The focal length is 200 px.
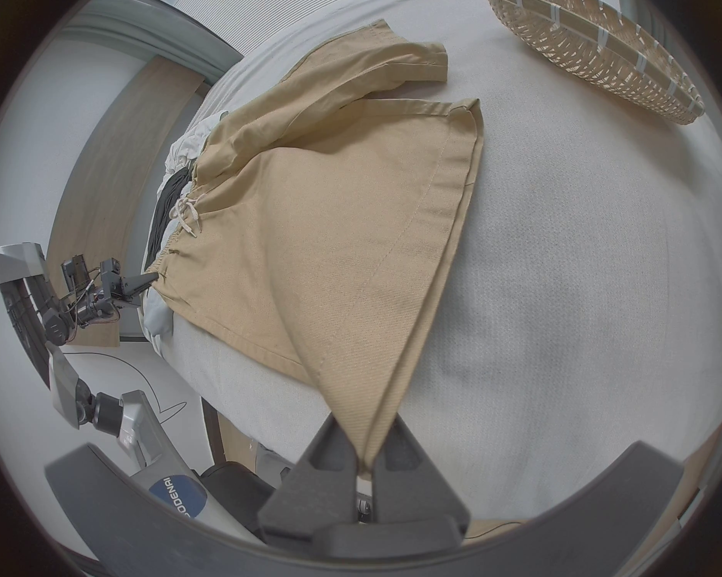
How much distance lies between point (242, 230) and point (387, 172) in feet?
0.56

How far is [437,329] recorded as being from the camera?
11.2cm

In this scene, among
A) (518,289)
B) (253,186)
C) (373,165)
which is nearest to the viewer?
(518,289)

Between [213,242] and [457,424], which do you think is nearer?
[457,424]

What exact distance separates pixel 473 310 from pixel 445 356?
0.03 metres

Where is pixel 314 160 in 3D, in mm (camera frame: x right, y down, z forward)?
(-38, -105, 145)

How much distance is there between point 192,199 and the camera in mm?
270

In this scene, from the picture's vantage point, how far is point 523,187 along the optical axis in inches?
3.61

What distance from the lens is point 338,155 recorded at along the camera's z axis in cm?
13.9

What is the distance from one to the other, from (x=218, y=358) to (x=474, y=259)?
303mm

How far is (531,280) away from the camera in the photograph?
8.9cm

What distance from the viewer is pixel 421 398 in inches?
4.38

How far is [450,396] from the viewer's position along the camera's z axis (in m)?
0.10

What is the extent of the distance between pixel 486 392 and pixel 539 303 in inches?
2.30

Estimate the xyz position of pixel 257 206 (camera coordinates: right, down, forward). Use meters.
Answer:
(-0.111, -0.087, 0.188)

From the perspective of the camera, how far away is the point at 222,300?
0.20 m

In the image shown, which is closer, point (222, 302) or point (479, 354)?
point (479, 354)

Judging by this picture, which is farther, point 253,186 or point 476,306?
point 253,186

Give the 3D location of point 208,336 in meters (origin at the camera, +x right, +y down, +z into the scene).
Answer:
(-0.219, 0.069, 0.239)

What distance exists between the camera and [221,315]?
0.19 meters

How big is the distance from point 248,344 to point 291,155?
0.576ft

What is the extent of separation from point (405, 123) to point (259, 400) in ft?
0.93

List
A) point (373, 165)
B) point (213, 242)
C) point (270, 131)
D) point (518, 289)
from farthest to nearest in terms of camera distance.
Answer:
point (213, 242) → point (270, 131) → point (373, 165) → point (518, 289)
